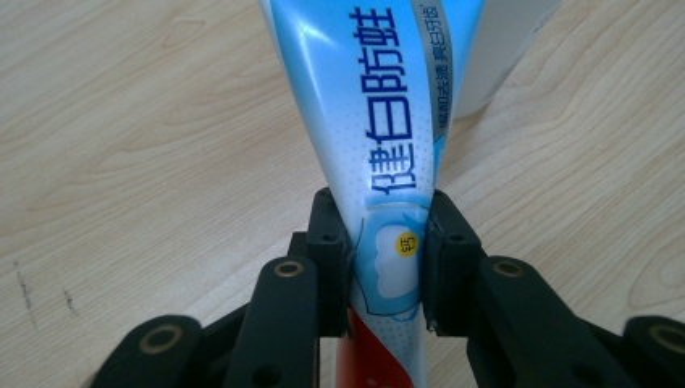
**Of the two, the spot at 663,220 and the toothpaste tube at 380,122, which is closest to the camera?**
the toothpaste tube at 380,122

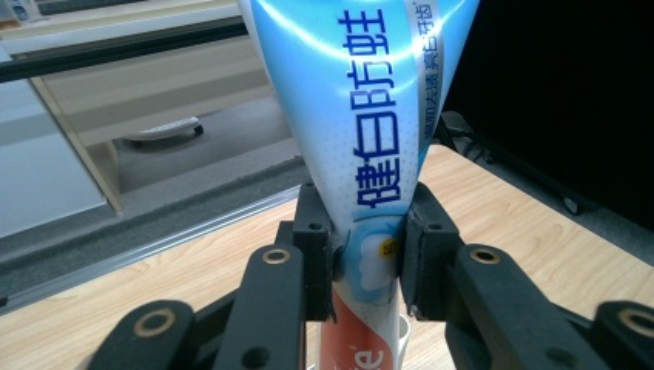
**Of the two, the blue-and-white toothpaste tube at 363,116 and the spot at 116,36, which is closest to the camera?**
the blue-and-white toothpaste tube at 363,116

